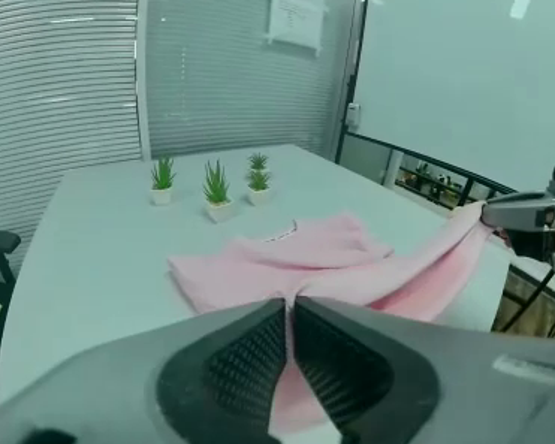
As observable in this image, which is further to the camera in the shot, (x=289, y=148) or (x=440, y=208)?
(x=440, y=208)

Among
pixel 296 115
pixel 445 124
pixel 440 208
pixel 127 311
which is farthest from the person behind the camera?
pixel 440 208

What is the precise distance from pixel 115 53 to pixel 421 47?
123.2 centimetres

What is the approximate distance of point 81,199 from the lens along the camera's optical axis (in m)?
0.512

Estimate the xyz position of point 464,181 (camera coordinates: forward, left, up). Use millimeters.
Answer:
(1781, -1805, 340)

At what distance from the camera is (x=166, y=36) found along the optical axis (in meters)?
0.616

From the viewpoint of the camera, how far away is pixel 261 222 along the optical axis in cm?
51.6

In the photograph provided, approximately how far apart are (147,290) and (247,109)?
89.8 cm

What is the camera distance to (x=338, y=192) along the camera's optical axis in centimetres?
68.4

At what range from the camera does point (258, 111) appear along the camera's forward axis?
39.21 inches

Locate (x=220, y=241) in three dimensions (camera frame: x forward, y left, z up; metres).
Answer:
(0.447, 0.113, -0.040)

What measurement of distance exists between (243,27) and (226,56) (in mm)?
147

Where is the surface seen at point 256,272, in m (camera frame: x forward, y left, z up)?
(0.378, 0.035, -0.086)

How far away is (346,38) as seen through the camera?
101.6cm

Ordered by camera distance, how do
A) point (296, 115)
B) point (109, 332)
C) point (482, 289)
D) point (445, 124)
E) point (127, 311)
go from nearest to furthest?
point (109, 332)
point (127, 311)
point (482, 289)
point (445, 124)
point (296, 115)

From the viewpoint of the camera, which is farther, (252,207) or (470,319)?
(252,207)

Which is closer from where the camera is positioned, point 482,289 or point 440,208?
point 482,289

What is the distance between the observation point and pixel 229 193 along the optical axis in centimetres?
61.6

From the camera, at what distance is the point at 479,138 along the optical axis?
692 mm

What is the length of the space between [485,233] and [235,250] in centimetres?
37.7

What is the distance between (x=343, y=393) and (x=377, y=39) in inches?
51.11

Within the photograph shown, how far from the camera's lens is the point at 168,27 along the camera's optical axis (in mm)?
599

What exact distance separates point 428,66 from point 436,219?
2.292ft
